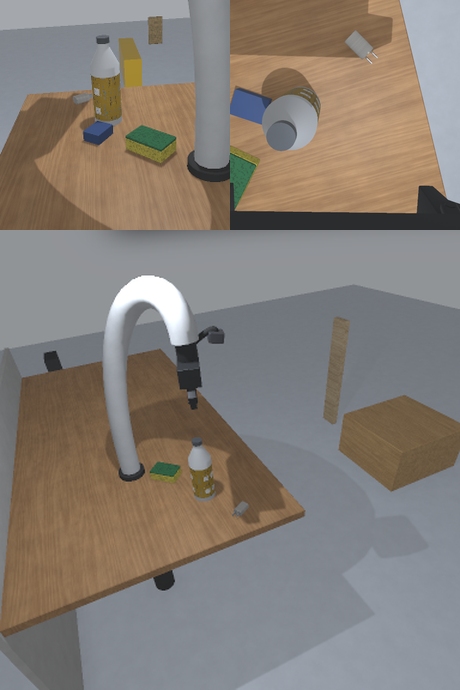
Q: Check whether the distance from the camera to the sponge near (x=234, y=171) exceeds 90 cm.
A: no
Q: I'd like the distance from the camera to the block near (x=249, y=105). (Unit: centimeters) Round it. Digits only.
A: 47
Q: Let me know the depth of the bottle near (x=290, y=116). (Unit: centimeters) Round it. Digits only.
A: 32
Q: How far from the camera would you say the charger near (x=359, y=45) is in centimeters? Round it. Digits only.
A: 47
